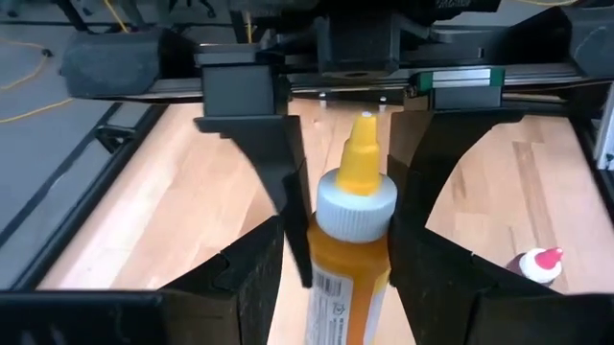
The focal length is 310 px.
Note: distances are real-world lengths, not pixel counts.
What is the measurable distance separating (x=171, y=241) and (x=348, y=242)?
383 millimetres

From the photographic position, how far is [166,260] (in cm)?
40.6

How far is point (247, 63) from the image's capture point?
0.098m

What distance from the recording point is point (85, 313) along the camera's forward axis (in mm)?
35

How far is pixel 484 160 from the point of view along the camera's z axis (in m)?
0.459

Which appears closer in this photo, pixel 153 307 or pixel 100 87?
pixel 153 307

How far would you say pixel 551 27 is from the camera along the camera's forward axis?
0.094 meters

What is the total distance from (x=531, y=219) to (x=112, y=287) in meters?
0.542

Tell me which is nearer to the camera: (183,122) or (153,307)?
(153,307)

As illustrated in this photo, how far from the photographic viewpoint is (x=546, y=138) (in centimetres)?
47.4

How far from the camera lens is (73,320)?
3.5 cm

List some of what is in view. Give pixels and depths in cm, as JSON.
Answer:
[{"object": "orange food coloring bottle", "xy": [347, 287], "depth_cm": 11.2}]

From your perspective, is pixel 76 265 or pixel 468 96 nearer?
pixel 468 96

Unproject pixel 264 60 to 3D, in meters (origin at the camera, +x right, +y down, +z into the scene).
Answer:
(-0.015, -0.037, 0.099)

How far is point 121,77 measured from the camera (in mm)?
90

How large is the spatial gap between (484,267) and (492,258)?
363 millimetres

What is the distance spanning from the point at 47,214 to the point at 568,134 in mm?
2044

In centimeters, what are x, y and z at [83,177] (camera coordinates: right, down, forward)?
(-123.9, 1.1, 168.4)
